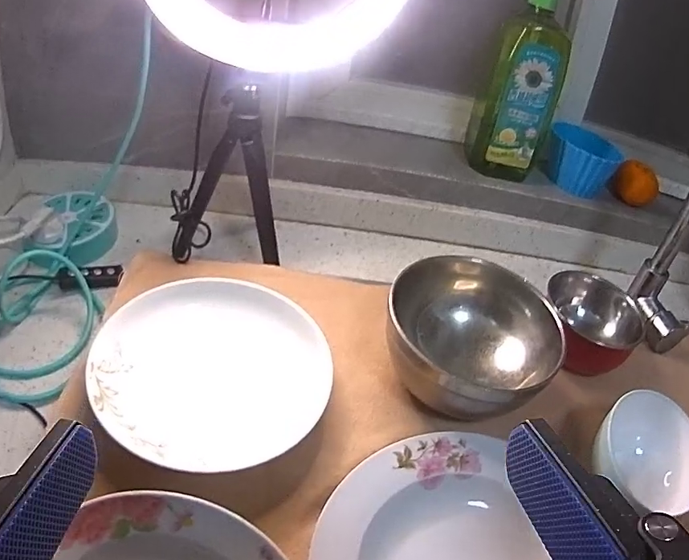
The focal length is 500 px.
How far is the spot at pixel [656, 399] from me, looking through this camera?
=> 13 inches.
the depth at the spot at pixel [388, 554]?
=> 11 inches.
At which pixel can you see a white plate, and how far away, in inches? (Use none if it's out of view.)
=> [211, 373], 14 inches
